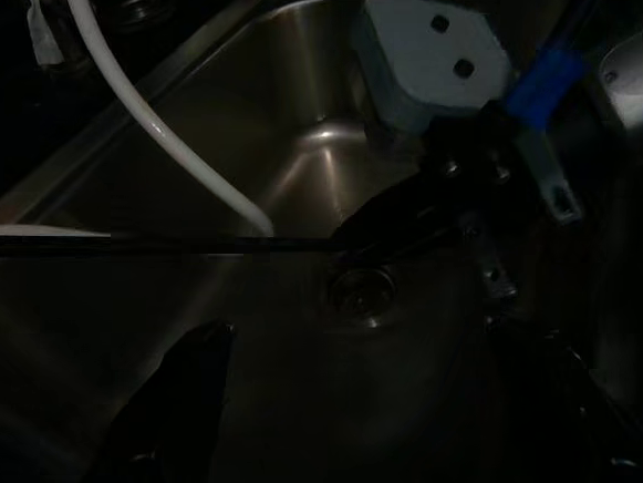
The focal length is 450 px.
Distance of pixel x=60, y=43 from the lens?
35.0 cm
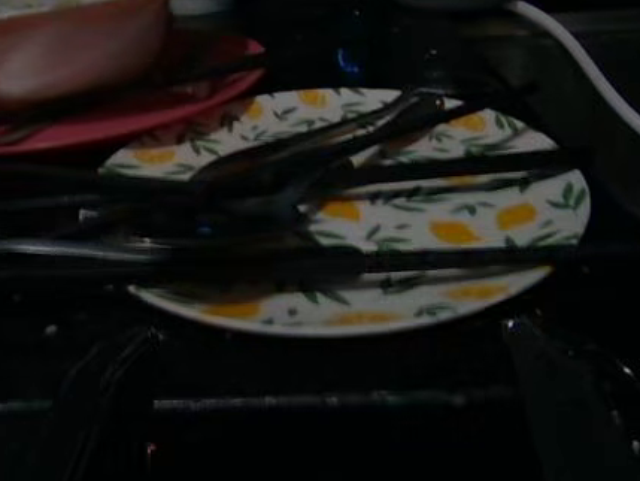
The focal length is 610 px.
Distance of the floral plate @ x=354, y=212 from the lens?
22.5 cm
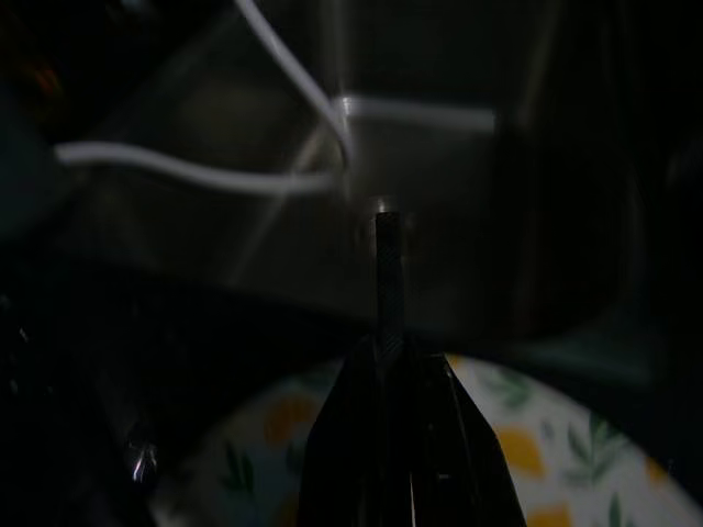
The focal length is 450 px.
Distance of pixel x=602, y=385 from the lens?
17.2 cm
